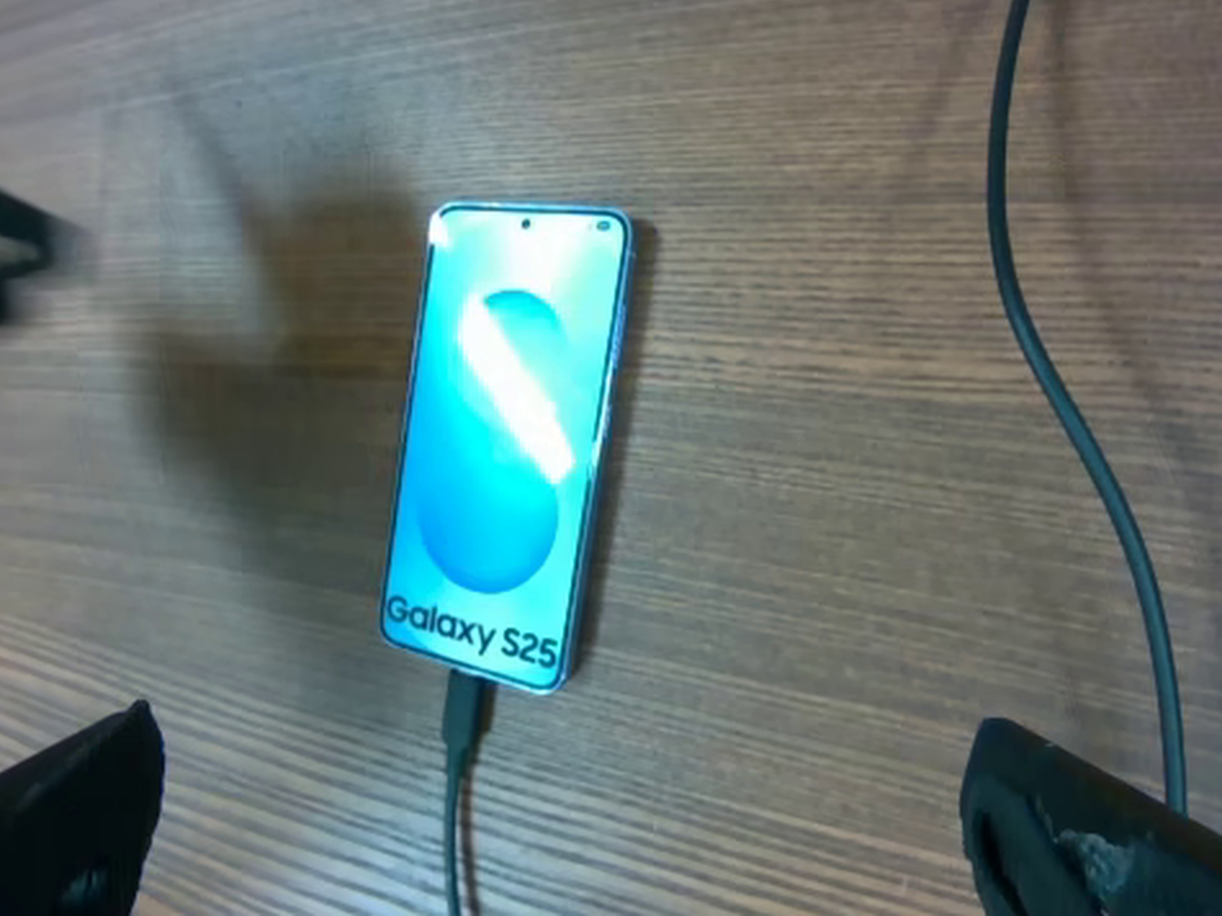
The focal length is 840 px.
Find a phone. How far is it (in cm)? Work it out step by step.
Pixel: (515, 351)
Edge pixels: (474, 672), (536, 205)
Apparent span = sqrt((536 - 474)**2 + (672 - 205)**2) = 471 px
Real span ~ 14.8 cm
Distance from the camera = focal length * real span / apparent span = 840 * 14.8 / 471 = 26.4 cm
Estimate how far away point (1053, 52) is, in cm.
20.7
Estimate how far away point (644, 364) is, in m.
0.250
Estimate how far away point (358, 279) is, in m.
0.293
